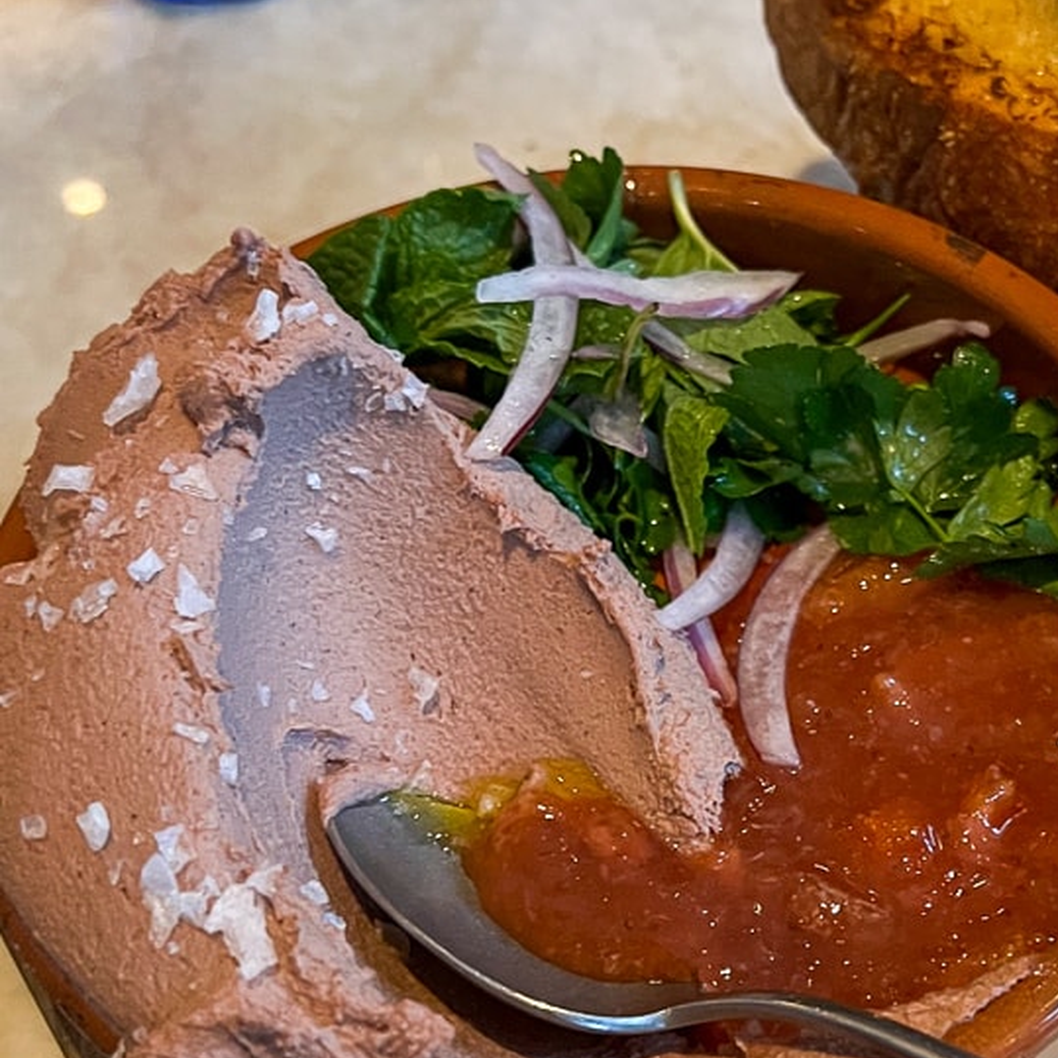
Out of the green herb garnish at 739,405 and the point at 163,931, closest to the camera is the point at 163,931.
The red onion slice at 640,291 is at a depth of 354 millimetres.
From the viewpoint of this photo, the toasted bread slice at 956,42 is 377 millimetres away.
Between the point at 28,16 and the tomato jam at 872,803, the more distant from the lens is the point at 28,16.
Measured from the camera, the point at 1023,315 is 349 millimetres away.
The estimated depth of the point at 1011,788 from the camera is 313 millimetres.
